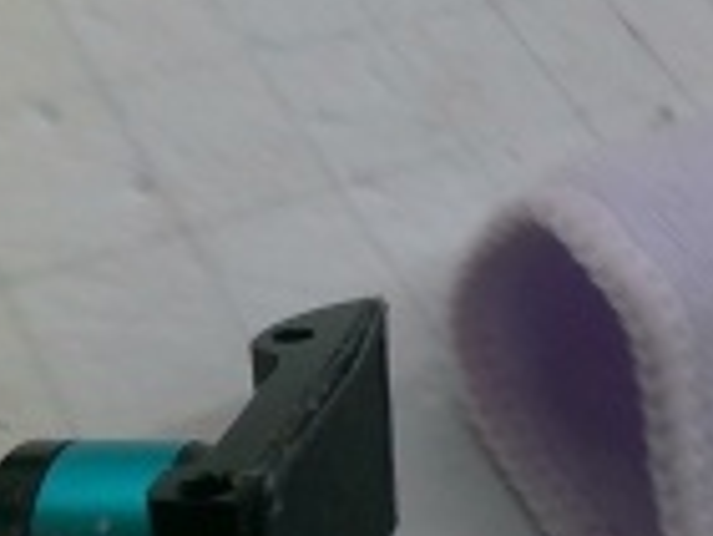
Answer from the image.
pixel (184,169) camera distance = 13.9 cm.
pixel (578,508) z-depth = 11.7 cm.
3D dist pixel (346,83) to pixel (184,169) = 2.7 cm.
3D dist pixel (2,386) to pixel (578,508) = 6.0 cm.
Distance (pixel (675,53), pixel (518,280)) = 8.1 cm.
